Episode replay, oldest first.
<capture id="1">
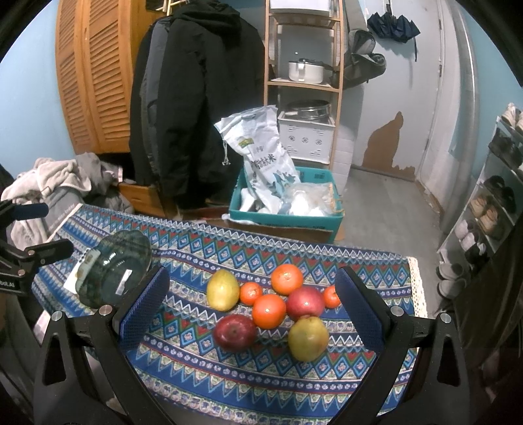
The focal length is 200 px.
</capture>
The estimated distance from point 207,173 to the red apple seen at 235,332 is 23.7 inches.
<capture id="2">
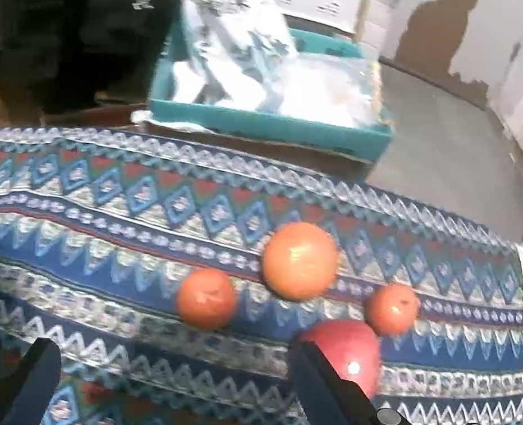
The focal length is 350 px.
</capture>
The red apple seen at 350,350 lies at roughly 8.5 inches from the camera.
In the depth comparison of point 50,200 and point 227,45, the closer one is point 50,200.
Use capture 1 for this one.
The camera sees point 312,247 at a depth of 17.6 inches.
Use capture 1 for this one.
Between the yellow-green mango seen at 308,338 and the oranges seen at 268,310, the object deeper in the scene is the oranges.
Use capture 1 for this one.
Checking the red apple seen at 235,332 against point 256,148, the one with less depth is the red apple seen at 235,332.
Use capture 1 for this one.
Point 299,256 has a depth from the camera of 17.2 inches.
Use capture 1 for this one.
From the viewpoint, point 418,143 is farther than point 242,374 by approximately 36.9 inches.
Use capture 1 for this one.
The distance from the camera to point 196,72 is 20.5 inches.
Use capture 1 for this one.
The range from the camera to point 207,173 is 29.6 inches.
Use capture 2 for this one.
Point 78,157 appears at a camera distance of 12.3 inches.
